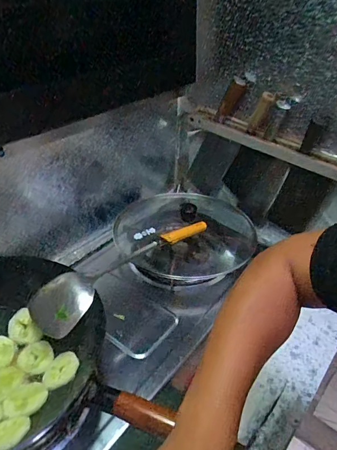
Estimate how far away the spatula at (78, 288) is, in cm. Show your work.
Opposite edges: (48, 337), (203, 221)
Physical size ≈ 35.1 cm
Size in the image = √((203 − 48)² + (337 − 221)²) = 194 px
Focal length ≈ 350 px
Distance = focal length × physical size / size in the image = 350 × 35.1 / 194 = 63.3 cm
